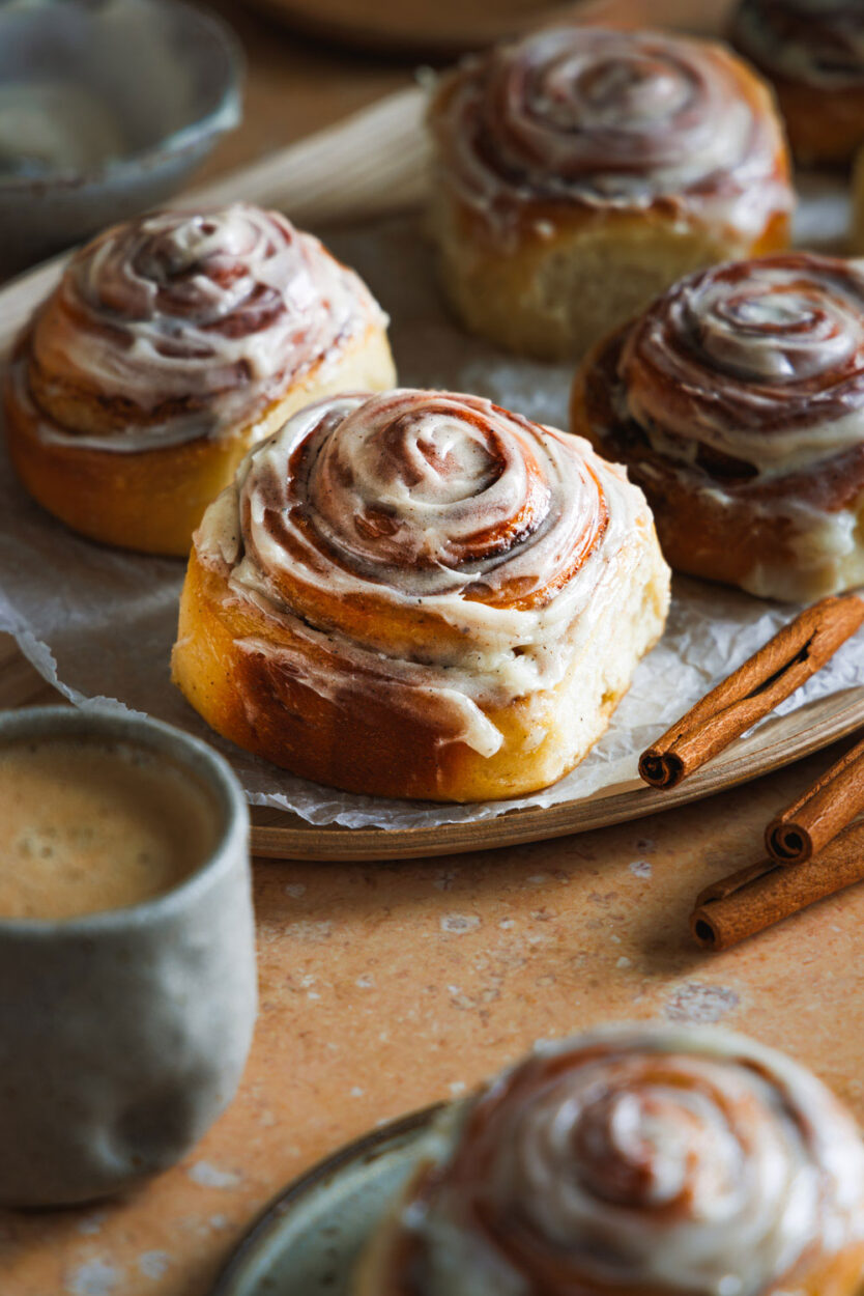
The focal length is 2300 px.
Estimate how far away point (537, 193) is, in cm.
54.1
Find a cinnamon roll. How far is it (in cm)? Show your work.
Pixel: (419, 596)
Endpoints: (181, 616), (667, 581)
Apparent size = sqrt((667 - 181)**2 + (616 - 581)**2) = 487 px
Real size ~ 9.0 cm
Distance from the camera = focal length * real size / apparent size = 2300 * 9.0 / 487 = 42.5 cm
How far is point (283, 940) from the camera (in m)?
0.409
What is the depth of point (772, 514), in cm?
47.1
